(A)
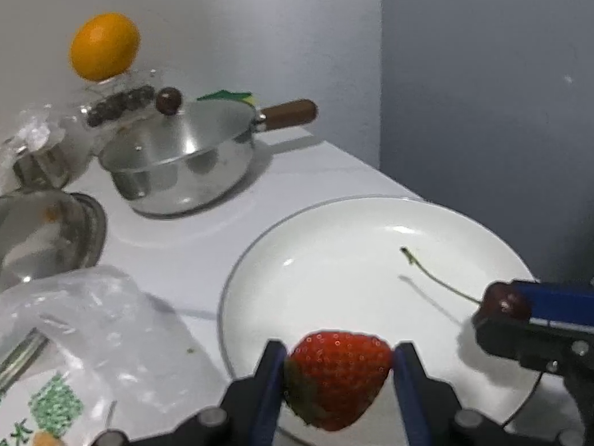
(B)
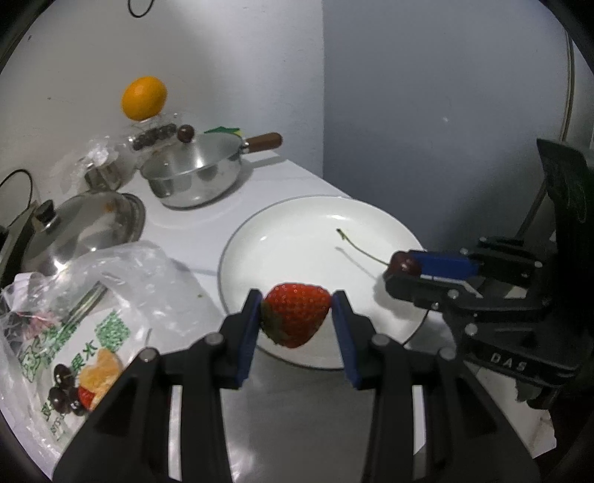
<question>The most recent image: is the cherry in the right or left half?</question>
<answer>right</answer>
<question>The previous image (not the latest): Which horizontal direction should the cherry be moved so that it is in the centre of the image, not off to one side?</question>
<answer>left</answer>
